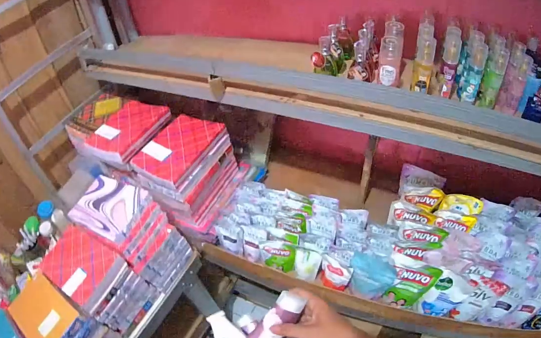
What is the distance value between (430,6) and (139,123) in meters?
0.884

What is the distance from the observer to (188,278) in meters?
0.890

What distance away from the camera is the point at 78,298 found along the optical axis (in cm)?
54.1

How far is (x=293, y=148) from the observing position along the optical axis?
1.051 metres

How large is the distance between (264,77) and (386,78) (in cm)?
26.0

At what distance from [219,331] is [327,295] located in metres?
0.419

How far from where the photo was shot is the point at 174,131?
88.6 centimetres

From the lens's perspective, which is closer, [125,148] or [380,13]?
[380,13]

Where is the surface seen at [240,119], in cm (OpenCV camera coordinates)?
(-10.5, -17.6, 105.9)

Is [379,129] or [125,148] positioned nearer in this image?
[379,129]

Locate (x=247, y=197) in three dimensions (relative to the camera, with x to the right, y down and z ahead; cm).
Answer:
(-6.5, 8.1, 87.3)

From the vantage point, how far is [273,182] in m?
1.113

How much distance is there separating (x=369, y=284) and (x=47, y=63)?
1210 mm

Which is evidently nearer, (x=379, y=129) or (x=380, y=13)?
(x=379, y=129)

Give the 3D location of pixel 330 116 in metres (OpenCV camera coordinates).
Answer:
(0.124, -0.105, 0.606)

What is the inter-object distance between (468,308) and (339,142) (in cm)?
65.3

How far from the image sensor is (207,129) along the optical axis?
866 mm

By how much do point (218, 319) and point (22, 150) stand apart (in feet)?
2.882

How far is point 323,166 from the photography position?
3.333ft

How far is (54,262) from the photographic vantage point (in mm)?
607

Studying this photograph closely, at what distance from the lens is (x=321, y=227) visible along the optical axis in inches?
30.99

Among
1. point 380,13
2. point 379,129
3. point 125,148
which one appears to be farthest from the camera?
point 125,148

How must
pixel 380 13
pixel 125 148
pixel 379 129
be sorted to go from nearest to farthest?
pixel 379 129 → pixel 380 13 → pixel 125 148
